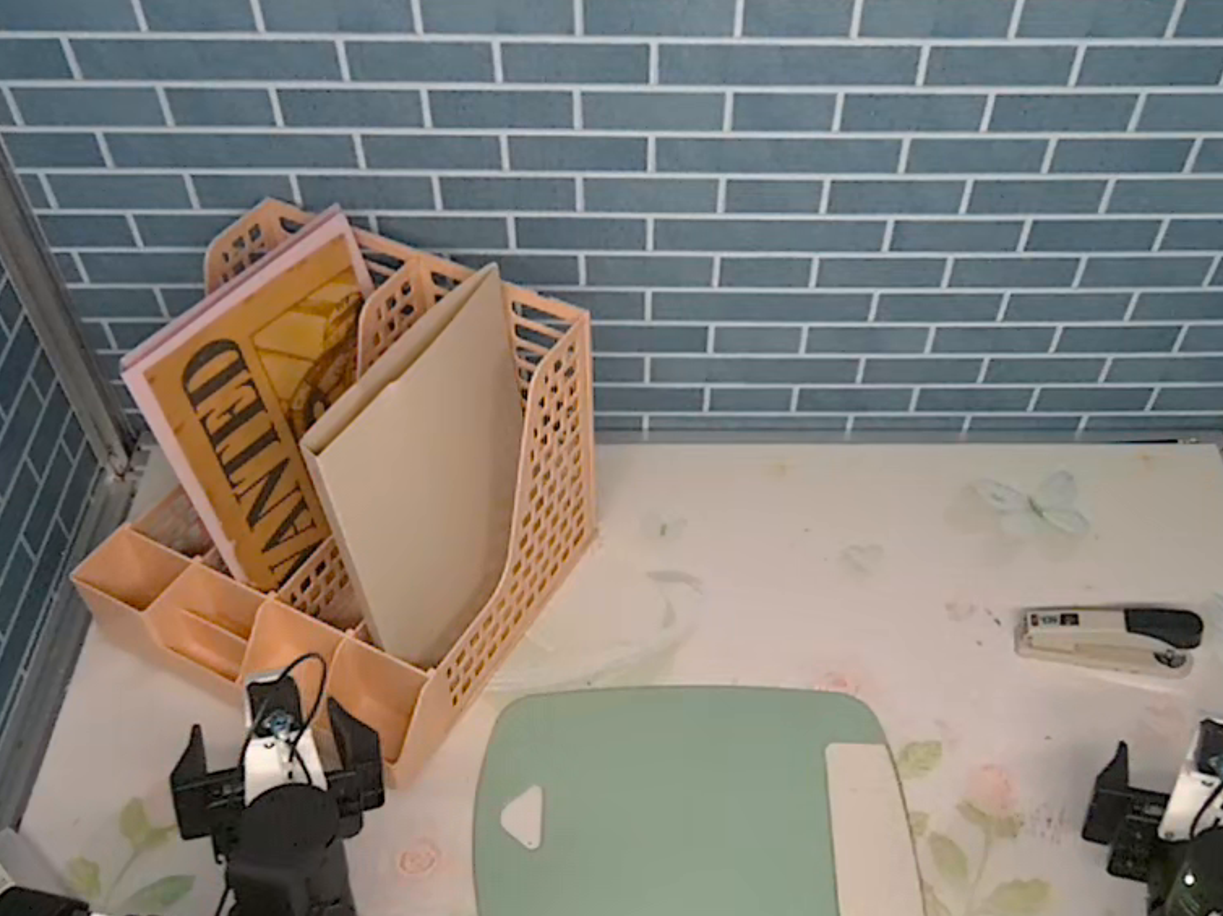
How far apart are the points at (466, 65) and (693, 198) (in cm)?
22.6
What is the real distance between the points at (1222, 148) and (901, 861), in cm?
66.3
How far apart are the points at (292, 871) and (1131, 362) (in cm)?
94.2
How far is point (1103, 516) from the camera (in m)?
1.19
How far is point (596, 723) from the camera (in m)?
1.04
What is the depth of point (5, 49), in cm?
94.7
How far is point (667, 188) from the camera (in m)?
1.04
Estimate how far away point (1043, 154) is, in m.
1.03
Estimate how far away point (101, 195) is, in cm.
104.9
